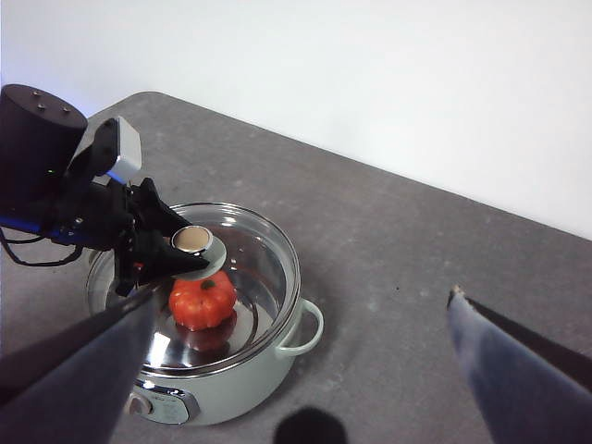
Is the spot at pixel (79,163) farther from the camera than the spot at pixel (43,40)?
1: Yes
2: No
2

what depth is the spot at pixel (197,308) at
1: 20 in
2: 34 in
1

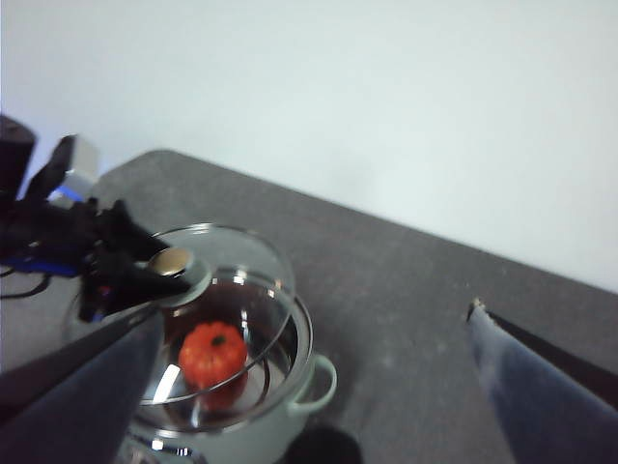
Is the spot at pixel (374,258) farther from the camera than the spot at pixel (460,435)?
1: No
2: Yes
2

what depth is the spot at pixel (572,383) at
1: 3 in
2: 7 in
1

